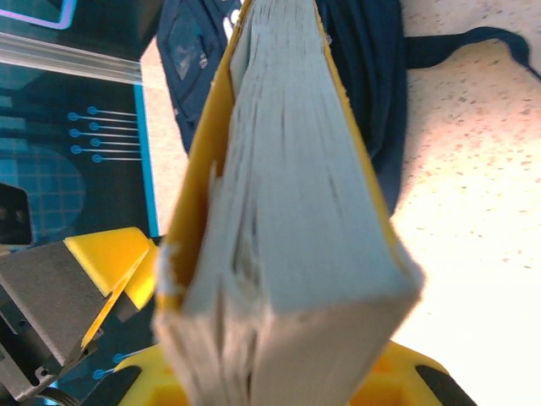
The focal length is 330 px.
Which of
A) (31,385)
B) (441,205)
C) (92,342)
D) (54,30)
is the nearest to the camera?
(31,385)

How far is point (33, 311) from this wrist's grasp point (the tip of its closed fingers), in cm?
12.6

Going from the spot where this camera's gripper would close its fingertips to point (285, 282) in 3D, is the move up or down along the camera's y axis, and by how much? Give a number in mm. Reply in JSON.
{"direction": "up", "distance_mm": 23}

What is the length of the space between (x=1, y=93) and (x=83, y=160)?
0.183m

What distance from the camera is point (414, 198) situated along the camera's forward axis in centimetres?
26.2

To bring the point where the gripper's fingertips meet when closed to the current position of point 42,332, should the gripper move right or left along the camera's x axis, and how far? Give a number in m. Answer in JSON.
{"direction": "left", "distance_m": 0.107}

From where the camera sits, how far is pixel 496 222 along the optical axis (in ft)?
0.717

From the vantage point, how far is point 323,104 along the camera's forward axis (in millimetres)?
63

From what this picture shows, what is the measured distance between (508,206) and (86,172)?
74.4 cm

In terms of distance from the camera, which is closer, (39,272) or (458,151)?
(39,272)

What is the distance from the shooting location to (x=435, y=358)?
25.4cm

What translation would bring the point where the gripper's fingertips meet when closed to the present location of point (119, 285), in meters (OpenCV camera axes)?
(-0.079, 0.006, 0.074)

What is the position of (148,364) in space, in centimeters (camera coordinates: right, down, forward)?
(-2.4, 3.0, 6.3)

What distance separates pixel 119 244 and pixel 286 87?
0.477 feet

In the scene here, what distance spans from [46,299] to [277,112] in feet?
0.500

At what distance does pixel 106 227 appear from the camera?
715 millimetres

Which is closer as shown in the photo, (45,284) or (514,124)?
(45,284)

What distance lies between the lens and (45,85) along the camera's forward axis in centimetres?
68.1

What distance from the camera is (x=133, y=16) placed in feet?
2.063

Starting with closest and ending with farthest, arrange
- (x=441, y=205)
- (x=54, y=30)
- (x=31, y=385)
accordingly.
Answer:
1. (x=31, y=385)
2. (x=441, y=205)
3. (x=54, y=30)

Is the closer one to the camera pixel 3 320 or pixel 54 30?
pixel 3 320

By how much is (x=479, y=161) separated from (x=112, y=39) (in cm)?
73.2

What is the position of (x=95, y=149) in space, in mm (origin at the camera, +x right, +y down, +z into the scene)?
(-389, -126, 725)

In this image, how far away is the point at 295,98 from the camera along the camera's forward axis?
6.4 cm

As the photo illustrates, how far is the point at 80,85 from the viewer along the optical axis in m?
0.724

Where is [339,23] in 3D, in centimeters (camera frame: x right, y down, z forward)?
(5.1, -13.7, 24.6)

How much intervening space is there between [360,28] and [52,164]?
26.41 inches
